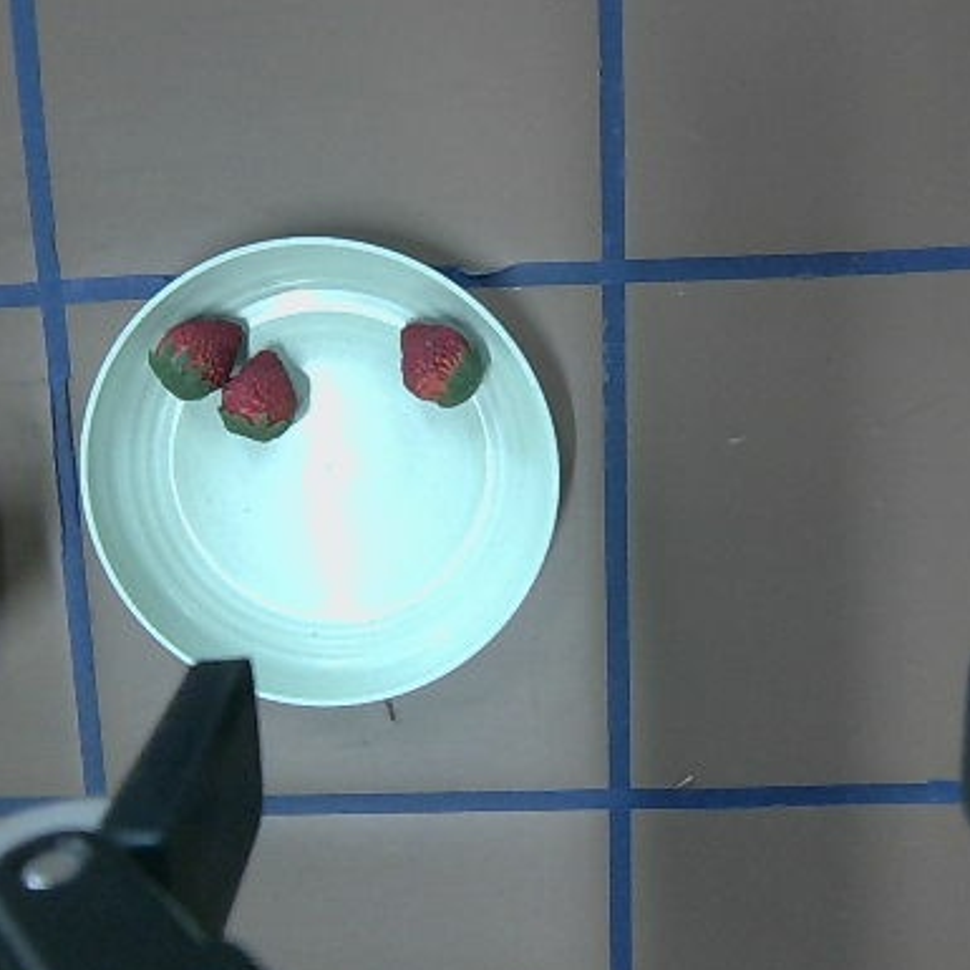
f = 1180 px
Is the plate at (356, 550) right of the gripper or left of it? Left.
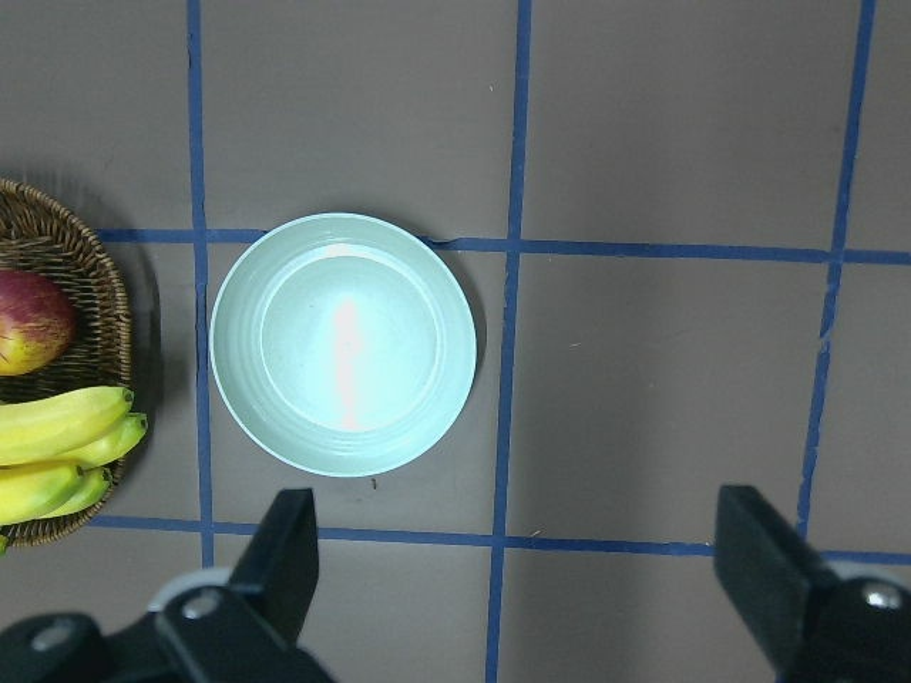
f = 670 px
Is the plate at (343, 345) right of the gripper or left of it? Left.
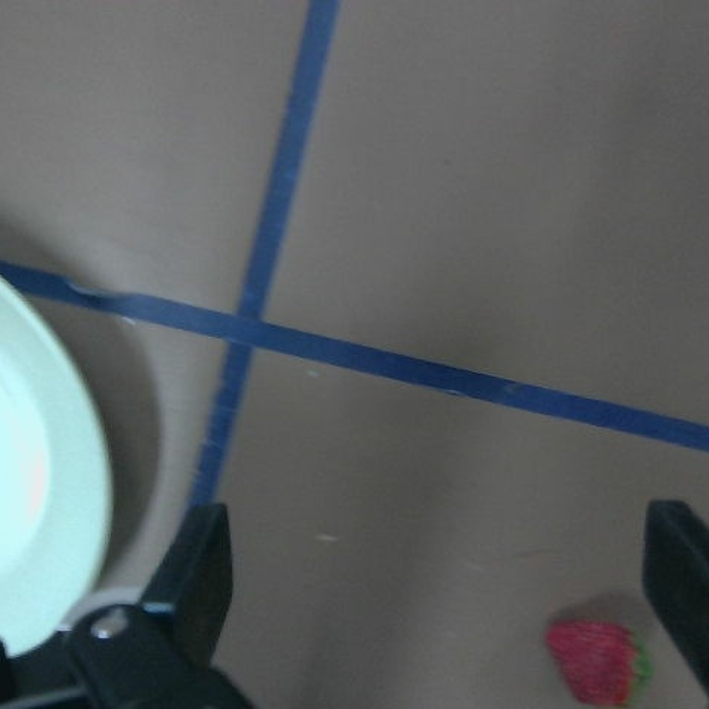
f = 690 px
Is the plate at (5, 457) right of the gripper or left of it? Left.
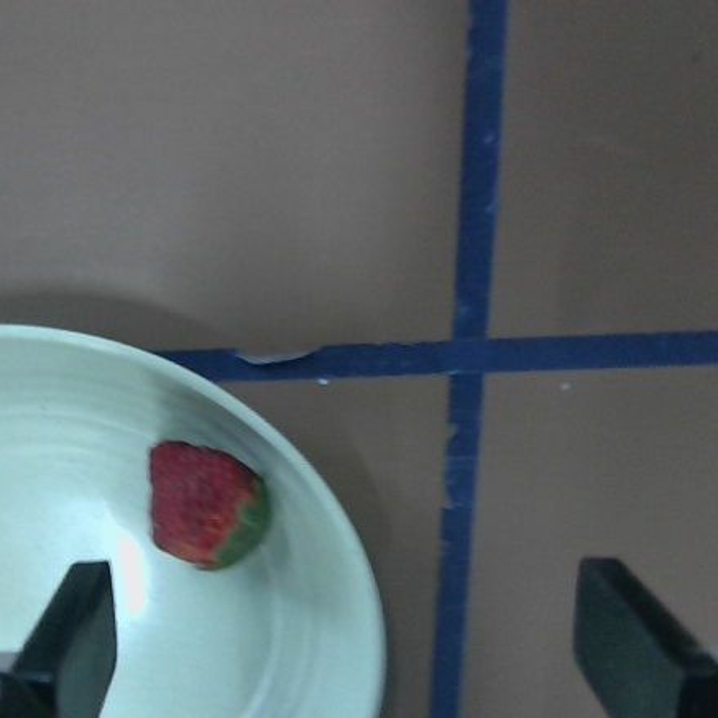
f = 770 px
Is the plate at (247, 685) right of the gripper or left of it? Left.
